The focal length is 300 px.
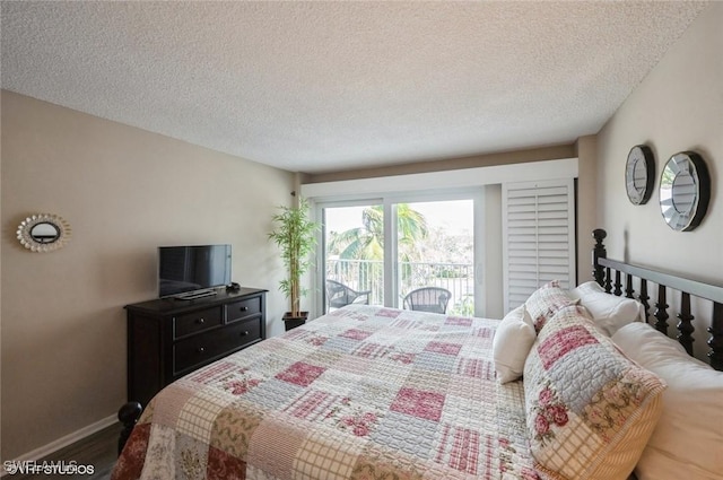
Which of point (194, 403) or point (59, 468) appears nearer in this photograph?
point (194, 403)

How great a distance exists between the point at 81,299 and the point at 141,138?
141cm

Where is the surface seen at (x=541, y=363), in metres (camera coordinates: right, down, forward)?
(0.73, 0.50, 1.21)

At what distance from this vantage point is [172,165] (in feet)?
9.41

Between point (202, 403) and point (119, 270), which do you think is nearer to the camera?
point (202, 403)

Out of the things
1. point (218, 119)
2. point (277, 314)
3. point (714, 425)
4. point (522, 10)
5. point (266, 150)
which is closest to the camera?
point (714, 425)

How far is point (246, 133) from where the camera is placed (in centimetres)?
271

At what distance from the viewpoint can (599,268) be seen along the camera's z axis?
7.60ft

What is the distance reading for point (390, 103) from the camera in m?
2.09

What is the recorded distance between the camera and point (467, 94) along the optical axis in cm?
197

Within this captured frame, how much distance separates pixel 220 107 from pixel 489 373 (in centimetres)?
245

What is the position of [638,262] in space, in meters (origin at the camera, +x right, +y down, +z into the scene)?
(1.72, 0.14, 1.86)

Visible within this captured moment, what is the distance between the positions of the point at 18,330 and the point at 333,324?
2092mm

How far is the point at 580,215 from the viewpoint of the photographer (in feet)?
9.37

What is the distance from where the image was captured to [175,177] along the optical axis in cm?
290

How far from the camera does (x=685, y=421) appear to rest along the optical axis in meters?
0.79

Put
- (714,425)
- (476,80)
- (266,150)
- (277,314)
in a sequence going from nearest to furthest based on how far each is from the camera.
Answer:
(714,425) → (476,80) → (266,150) → (277,314)

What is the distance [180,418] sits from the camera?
129cm

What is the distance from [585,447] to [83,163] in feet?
10.9

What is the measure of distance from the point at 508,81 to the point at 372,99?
33.5 inches

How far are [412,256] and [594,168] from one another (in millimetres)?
2220

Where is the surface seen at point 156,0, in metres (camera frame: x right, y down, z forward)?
(-0.81, -0.95, 1.19)
